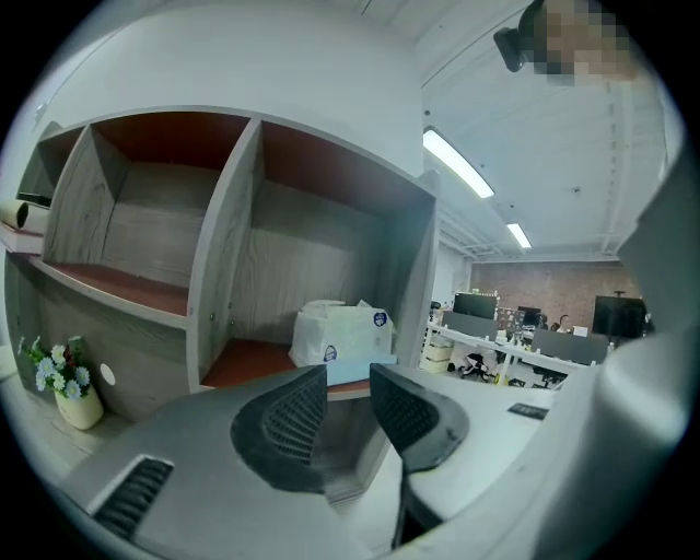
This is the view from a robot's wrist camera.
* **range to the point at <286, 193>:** 25.5 cm
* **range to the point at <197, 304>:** 11.0 cm
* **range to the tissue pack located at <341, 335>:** 19.4 cm
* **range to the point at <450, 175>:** 188.3 cm
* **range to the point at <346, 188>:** 24.4 cm
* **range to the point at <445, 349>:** 230.3 cm
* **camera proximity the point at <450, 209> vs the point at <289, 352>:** the point at <289, 352>
